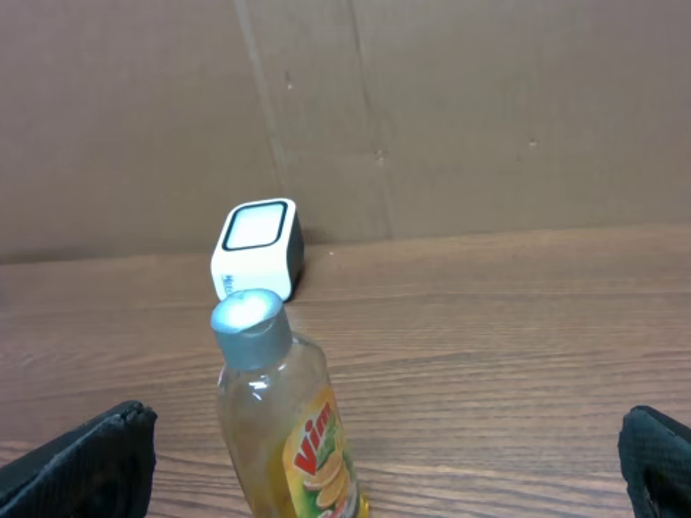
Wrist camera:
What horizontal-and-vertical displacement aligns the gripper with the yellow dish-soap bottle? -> 52 millimetres to the left / 93 millimetres down
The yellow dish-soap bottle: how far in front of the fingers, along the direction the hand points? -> roughly 88 millimetres
